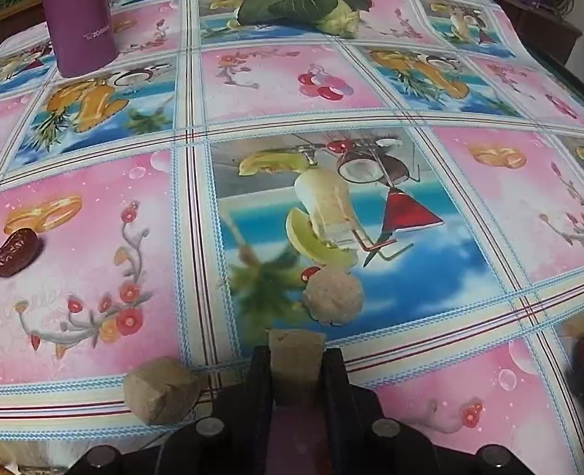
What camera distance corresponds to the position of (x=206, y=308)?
0.464ft

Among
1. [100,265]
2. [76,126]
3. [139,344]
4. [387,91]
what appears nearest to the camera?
[139,344]

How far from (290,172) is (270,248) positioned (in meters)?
0.051

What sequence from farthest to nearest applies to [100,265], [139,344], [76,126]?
1. [76,126]
2. [100,265]
3. [139,344]

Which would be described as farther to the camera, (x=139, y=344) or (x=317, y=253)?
(x=317, y=253)

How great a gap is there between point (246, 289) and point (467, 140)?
0.187m

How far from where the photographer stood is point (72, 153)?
7.91 inches

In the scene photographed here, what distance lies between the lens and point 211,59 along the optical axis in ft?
0.942

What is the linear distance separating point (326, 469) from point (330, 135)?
0.593ft

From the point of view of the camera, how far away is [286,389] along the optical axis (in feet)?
0.362

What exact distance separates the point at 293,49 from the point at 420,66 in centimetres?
12.2

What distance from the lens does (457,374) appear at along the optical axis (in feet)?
0.418

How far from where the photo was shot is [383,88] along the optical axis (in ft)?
0.867

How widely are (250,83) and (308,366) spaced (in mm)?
218

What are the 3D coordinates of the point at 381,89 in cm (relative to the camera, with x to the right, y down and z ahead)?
(7.0, -11.7, 26.3)

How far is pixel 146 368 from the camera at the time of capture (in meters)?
0.103

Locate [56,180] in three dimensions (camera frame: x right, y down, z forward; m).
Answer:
(-0.142, -0.037, 0.185)

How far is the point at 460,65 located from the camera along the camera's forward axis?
32.8cm

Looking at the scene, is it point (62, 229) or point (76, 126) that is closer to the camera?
point (62, 229)

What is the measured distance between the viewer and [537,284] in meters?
0.157

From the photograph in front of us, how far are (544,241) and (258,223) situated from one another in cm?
16.4

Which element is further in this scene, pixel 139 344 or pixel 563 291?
pixel 563 291

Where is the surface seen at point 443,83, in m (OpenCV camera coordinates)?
(0.135, -0.141, 0.287)
